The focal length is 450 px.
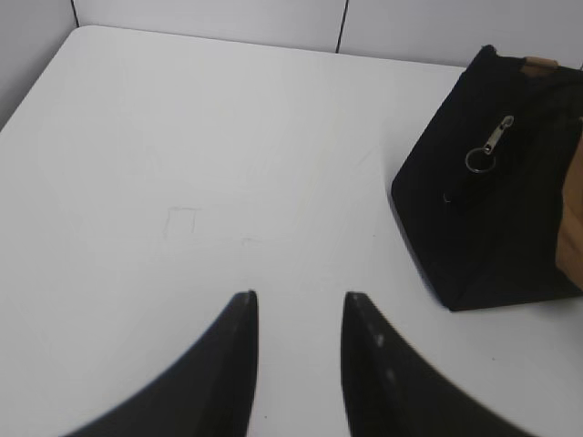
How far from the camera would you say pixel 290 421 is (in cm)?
32.5

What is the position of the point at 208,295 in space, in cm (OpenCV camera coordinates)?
(-7.5, 7.9, 39.2)

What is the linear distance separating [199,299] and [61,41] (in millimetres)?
433

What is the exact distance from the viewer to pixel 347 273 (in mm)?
427

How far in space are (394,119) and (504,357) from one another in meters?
0.335

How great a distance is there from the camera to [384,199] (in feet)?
1.640

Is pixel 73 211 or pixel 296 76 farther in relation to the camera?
pixel 296 76

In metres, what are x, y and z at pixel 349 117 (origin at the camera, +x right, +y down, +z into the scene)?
(0.074, -0.118, 0.600)

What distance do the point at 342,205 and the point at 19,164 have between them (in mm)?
334

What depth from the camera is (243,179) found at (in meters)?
0.498

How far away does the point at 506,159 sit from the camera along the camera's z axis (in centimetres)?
32.7

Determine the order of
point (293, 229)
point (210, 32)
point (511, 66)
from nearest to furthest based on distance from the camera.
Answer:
point (511, 66), point (293, 229), point (210, 32)

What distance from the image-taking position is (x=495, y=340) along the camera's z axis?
1.293ft

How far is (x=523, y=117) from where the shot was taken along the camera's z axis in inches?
12.31

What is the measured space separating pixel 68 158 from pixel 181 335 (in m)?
0.232

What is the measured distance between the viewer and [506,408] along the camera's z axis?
13.70 inches

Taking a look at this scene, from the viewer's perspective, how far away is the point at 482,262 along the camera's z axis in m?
0.364

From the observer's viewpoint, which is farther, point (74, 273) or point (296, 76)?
point (296, 76)

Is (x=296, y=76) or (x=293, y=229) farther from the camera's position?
(x=296, y=76)

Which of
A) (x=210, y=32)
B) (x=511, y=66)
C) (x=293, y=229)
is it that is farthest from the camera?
(x=210, y=32)

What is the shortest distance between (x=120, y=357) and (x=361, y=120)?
410mm

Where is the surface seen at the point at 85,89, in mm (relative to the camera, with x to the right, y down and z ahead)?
(-254, -142, 549)
